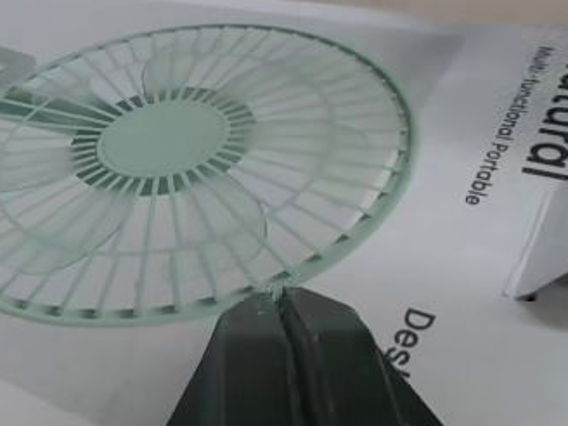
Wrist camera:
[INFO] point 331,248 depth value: 13 centimeters.
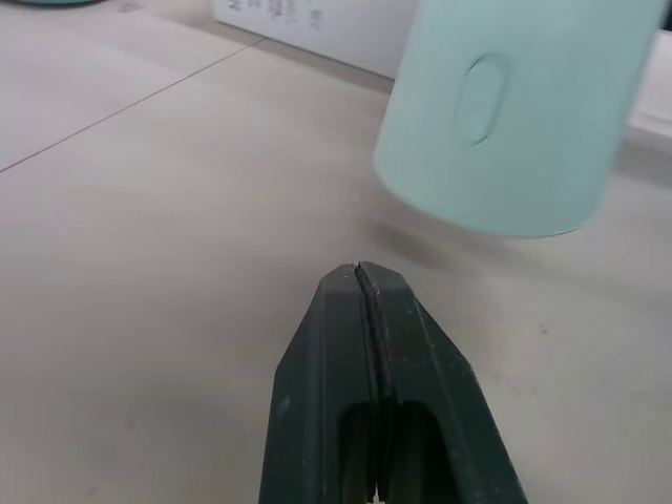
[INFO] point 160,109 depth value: 28 centimeters.
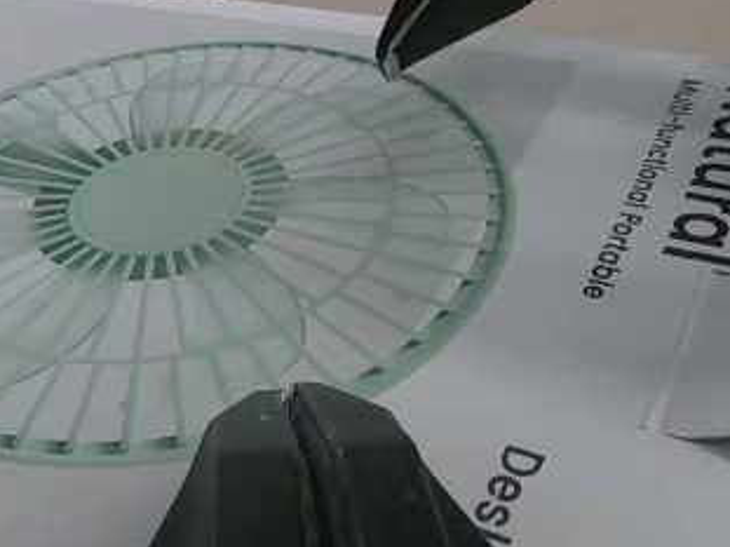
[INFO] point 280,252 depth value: 14 centimeters.
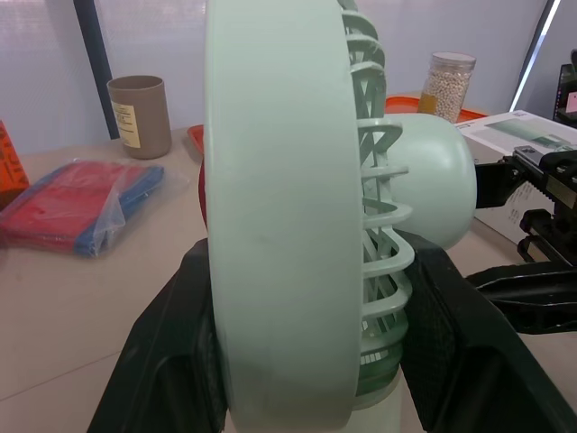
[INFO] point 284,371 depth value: 6 centimeters.
